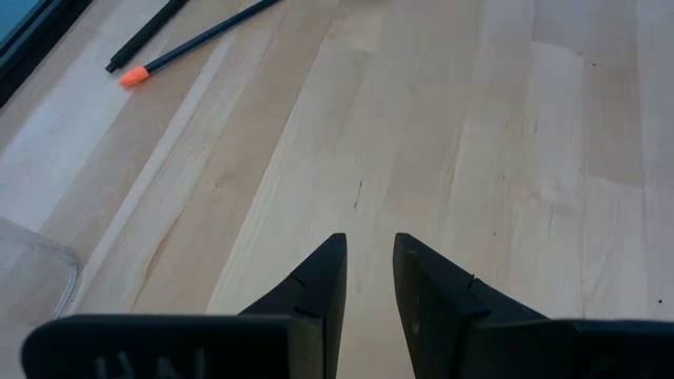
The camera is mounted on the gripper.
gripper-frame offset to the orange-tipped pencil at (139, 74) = Left 187 mm / up 52 mm / forward 217 mm
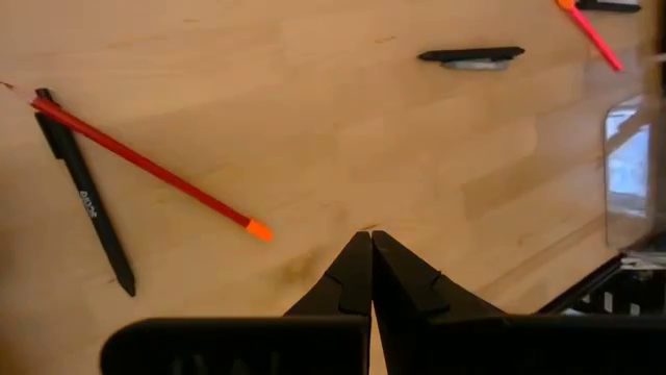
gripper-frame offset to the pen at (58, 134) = Left 184 mm / up 17 mm / forward 111 mm
